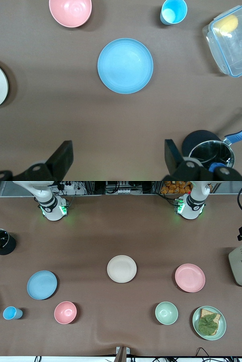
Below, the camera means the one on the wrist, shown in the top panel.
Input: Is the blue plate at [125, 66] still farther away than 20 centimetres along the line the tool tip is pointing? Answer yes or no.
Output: Yes.
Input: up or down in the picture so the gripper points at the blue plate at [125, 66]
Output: Up.
